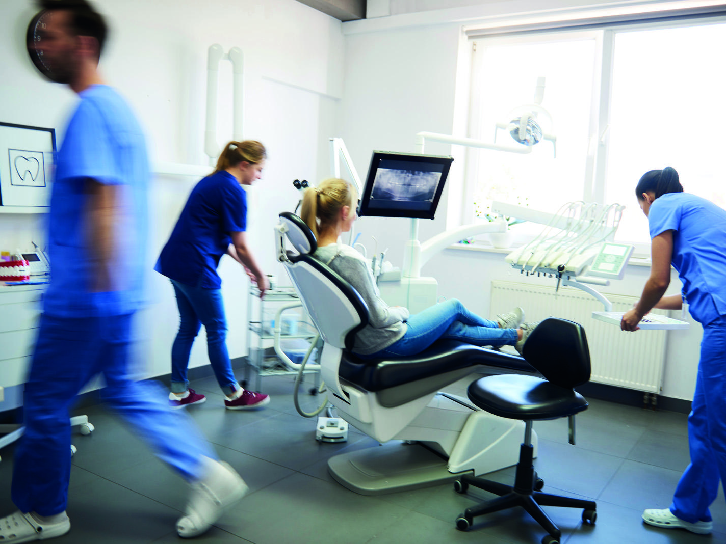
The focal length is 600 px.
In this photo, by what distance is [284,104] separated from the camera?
418 cm

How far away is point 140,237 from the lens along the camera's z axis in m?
1.69

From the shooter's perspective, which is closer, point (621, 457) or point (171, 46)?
point (621, 457)

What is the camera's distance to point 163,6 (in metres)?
3.30

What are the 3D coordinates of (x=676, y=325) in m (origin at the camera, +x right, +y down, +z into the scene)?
(1.18, 0.20, 2.22)

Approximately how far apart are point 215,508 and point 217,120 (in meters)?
2.48

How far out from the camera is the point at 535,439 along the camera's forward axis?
8.51 feet

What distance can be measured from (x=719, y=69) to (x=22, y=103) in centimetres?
381

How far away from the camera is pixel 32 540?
1824mm

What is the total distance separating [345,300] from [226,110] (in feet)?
6.84

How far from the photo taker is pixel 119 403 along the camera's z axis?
168 cm

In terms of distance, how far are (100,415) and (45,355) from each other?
4.95 feet

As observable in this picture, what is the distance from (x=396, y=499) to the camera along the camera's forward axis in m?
2.25

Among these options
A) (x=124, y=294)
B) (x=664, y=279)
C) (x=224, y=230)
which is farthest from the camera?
(x=224, y=230)

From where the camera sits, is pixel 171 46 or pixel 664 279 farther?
pixel 171 46

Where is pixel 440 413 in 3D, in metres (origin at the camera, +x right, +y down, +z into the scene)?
(0.31, 0.57, 2.40)

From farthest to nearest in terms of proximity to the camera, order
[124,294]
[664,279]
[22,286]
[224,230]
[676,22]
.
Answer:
1. [676,22]
2. [224,230]
3. [22,286]
4. [664,279]
5. [124,294]

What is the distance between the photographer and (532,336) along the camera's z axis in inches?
84.7

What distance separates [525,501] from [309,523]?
2.45 ft

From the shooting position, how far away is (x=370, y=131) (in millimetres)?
4519

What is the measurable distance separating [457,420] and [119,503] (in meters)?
1.30

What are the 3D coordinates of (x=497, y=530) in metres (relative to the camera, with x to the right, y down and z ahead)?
(0.46, 0.89, 2.04)

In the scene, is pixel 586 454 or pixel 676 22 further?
pixel 676 22
